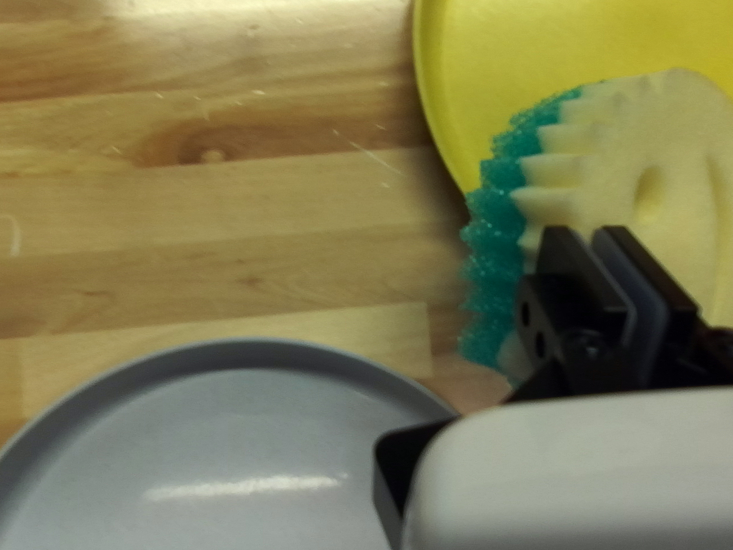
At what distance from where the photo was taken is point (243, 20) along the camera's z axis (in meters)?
0.266

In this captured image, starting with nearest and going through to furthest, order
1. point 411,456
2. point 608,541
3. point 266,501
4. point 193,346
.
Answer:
point 608,541, point 411,456, point 193,346, point 266,501

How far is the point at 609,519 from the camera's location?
0.213ft

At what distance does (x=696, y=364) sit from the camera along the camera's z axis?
0.374 feet

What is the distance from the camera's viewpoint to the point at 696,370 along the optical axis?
114 millimetres

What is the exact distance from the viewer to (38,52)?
259 millimetres

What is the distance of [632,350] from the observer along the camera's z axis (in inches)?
4.84

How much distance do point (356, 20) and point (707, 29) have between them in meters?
0.159

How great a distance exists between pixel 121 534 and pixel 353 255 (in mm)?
155

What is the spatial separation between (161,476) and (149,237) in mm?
103

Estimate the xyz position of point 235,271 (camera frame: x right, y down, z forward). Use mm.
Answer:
(-58, -2, 262)

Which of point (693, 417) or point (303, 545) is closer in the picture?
point (693, 417)

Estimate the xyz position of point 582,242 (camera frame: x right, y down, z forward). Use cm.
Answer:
(5.0, -0.8, 14.2)

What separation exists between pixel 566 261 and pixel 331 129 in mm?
155

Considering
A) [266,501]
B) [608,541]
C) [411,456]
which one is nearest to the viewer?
[608,541]

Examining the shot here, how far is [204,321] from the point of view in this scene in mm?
260

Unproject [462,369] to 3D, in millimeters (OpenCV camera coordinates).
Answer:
(42, 42, 267)

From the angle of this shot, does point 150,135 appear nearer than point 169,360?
No

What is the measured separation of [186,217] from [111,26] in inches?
3.58

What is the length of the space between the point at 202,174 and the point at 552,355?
0.190 metres

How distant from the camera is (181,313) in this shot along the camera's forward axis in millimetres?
259

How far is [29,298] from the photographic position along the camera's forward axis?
0.255m

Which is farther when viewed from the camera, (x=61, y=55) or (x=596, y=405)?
(x=61, y=55)
